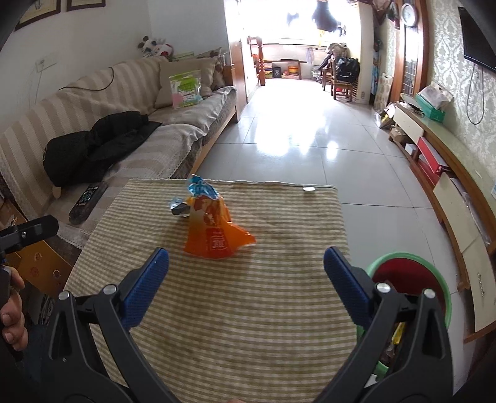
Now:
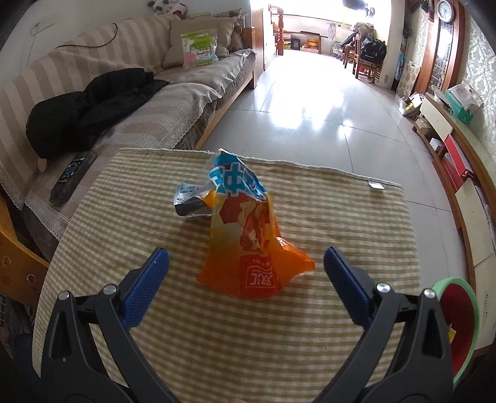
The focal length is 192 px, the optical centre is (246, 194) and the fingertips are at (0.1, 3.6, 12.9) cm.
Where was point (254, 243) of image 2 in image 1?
[211, 221]
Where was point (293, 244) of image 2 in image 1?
[242, 227]
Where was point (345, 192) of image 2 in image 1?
[282, 196]
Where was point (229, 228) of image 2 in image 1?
[198, 212]
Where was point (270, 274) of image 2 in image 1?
[222, 239]
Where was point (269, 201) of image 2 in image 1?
[220, 199]
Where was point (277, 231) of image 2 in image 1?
[229, 218]
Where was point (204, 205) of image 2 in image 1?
[187, 206]
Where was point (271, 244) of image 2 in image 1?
[222, 223]
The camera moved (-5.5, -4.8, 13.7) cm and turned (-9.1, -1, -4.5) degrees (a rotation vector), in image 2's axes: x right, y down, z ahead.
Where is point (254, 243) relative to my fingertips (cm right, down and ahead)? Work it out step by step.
In image 1: (211, 221)
Lens distortion: small
Without the rotation = (211, 221) rotated by (9.1, 1, 4.5) degrees = (214, 188)
Parallax in y = 188 − 243 = -55 px
Pixels from centre = 188 − 194 = -6 px
Depth = (focal length × move down − pixels from centre × move ahead) ÷ parallax = (192 × (-4.8) − (-6) × 13.7) ÷ (-55) = (-921.6 − (-82.2)) ÷ (-55) = -839.4 ÷ (-55) = 15.3 cm
Right of the camera = (x − centre x) × depth ÷ focal length = (254 − 246) × 15.3 ÷ 192 = 0.6 cm
Down from the camera = (y − centre y) × depth ÷ focal length = (243 − 194) × 15.3 ÷ 192 = 3.9 cm
Offset = (right, down, depth) − fingertips = (0.6, 3.9, 15.3) − (0.1, 3.6, 12.9) = (0.5, 0.3, 2.4) cm
Between the fingers? no
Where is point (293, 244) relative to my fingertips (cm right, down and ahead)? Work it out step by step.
In image 1: (242, 227)
Lens distortion: small
Without the rotation = (242, 227) rotated by (9.1, 1, 4.5) degrees = (244, 196)
Parallax in x = 244 − 293 = -49 px
Pixels from centre = 244 − 246 = -2 px
Depth = (focal length × move right − pixels from centre × move ahead) ÷ parallax = (192 × (-5.5) − (-2) × 13.7) ÷ (-49) = (-1056 − (-27.4)) ÷ (-49) = -1028.6 ÷ (-49) = 21.0 cm
Right of the camera ≈ 5.4 cm
Down from the camera ≈ 5.7 cm
Offset = (right, down, depth) − fingertips = (5.4, 5.7, 21.0) − (0.1, 3.6, 12.9) = (5.3, 2.1, 8.1) cm
Between the fingers? no
